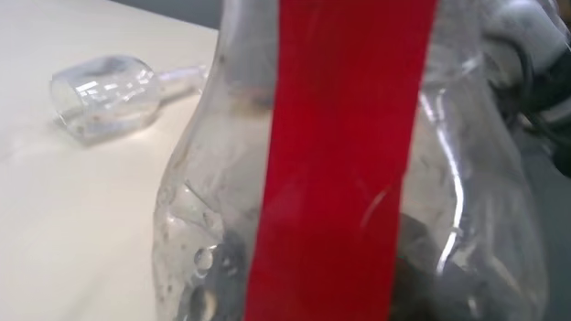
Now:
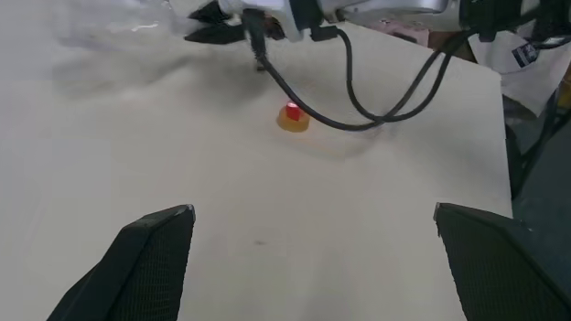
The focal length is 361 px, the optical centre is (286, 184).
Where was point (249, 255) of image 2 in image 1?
hidden
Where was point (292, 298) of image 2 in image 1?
out of view
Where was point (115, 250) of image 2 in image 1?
on the gripper
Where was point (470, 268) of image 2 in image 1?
on the gripper
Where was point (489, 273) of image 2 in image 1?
on the gripper
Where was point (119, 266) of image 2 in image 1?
on the gripper
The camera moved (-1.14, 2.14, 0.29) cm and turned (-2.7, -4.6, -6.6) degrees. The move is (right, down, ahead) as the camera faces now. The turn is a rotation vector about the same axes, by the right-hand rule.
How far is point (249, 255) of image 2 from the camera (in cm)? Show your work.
In image 1: hidden, so can't triangulate
Depth ~ 22.4 cm
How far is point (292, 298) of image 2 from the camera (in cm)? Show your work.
In image 1: out of view, so can't triangulate
Depth ~ 20.7 cm
